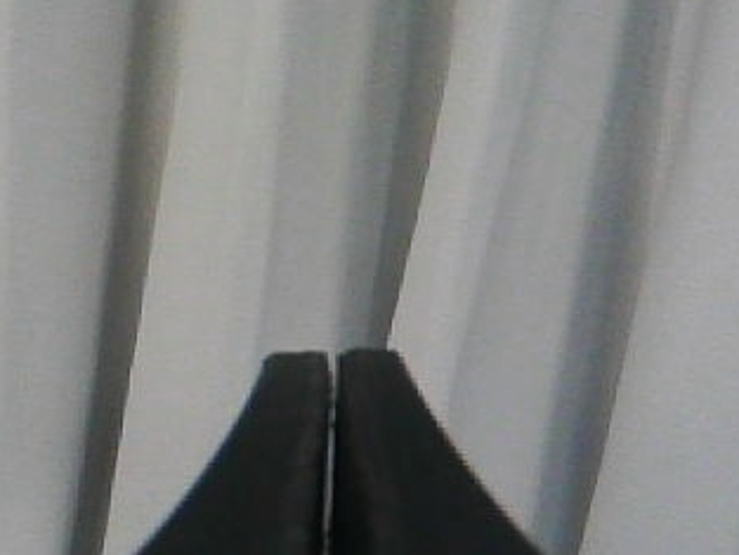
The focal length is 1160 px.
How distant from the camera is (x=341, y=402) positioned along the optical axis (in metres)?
0.102

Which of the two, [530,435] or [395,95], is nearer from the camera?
[395,95]

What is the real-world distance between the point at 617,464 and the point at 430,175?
0.170 m

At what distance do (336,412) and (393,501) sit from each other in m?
0.016

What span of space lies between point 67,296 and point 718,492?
328 mm

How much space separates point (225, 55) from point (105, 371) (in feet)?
0.622

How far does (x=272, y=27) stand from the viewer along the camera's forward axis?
1.649 ft

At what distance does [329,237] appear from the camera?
0.556 metres

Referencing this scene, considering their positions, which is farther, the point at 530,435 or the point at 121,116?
the point at 530,435

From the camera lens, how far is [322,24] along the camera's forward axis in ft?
1.669

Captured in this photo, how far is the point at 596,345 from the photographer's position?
1.931 ft

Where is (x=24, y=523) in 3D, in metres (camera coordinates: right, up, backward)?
(-0.181, -0.128, -0.625)

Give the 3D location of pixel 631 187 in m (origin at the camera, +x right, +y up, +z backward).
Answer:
(0.125, 0.043, -0.558)

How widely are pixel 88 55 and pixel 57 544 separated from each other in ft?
0.880

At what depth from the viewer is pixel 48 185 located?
551mm

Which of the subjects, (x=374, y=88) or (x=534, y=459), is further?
(x=534, y=459)

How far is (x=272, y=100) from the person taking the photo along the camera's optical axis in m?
0.515

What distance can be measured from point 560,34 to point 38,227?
0.863 feet

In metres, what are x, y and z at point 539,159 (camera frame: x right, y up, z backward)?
(0.078, 0.054, -0.536)

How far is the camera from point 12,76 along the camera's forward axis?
1.721ft

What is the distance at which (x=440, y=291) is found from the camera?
1.799ft
